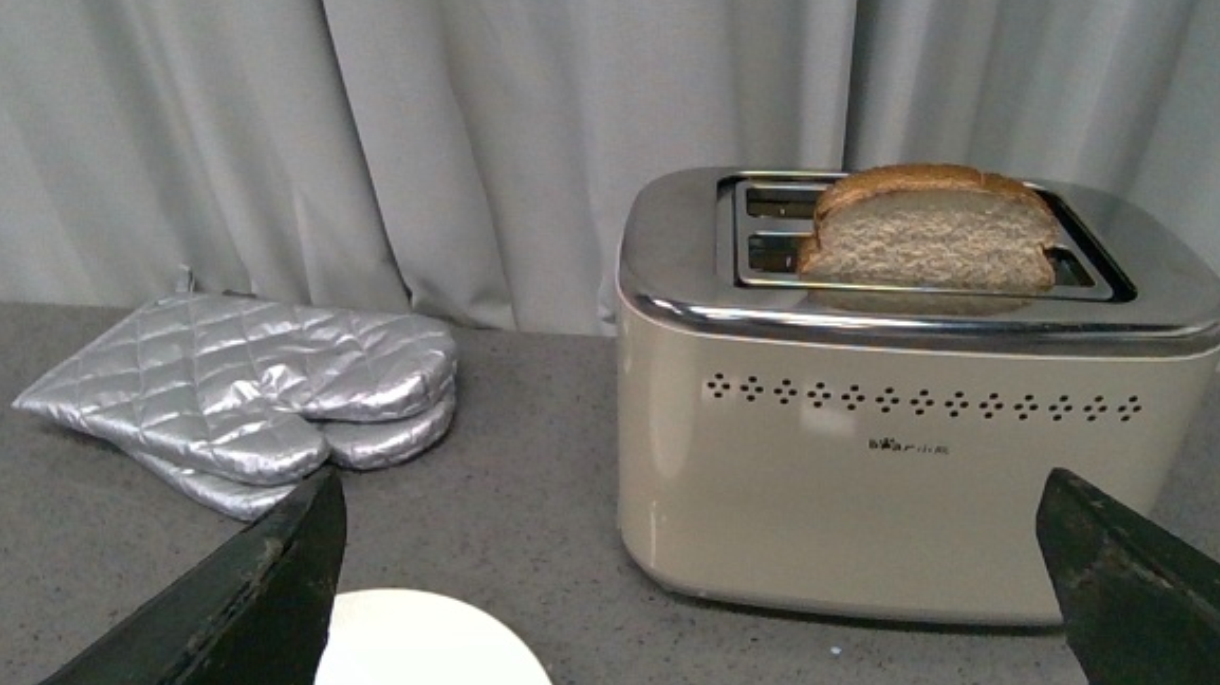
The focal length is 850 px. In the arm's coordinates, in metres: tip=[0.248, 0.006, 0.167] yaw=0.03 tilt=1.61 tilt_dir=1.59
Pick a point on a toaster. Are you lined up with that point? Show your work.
Toaster: at (842, 449)
Going straight down, the gripper lands: below the picture
Gap right in the picture ≈ 0.085 m
Gap up in the picture ≈ 0.201 m
Picture right, in the arm's axes = (cos(yaw), sin(yaw)) = (cos(0.03), sin(0.03)) = (1.000, 0.030)
Picture up, in the arm's axes = (-sin(yaw), cos(yaw)) = (-0.030, 1.000)
Move = gap right × picture right + gap up × picture up = 0.085 × (1.000, 0.030) + 0.201 × (-0.030, 1.000) = (0.079, 0.204) m
Goal = tip + move = (0.248, 0.006) + (0.079, 0.204) = (0.327, 0.210) m
Distance to move = √(0.079² + 0.204²) = 0.219 m
Lined up (within 0.02 m)? 0.219 ≥ 0.02, so no
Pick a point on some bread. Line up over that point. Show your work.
Bread: at (916, 227)
Going straight down, the gripper lands: below the picture
Gap right in the picture ≈ 0.114 m
Gap up in the picture ≈ 0.231 m
Picture right, in the arm's axes = (cos(yaw), sin(yaw)) = (cos(0.03), sin(0.03)) = (1.000, 0.030)
Picture up, in the arm's axes = (-sin(yaw), cos(yaw)) = (-0.030, 1.000)
Move = gap right × picture right + gap up × picture up = 0.114 × (1.000, 0.030) + 0.231 × (-0.030, 1.000) = (0.107, 0.234) m
Goal = tip + move = (0.248, 0.006) + (0.107, 0.234) = (0.355, 0.240) m
Distance to move = √(0.107² + 0.234²) = 0.257 m
Lined up before the move (within 0.02 m)? 0.257 ≥ 0.02, so no
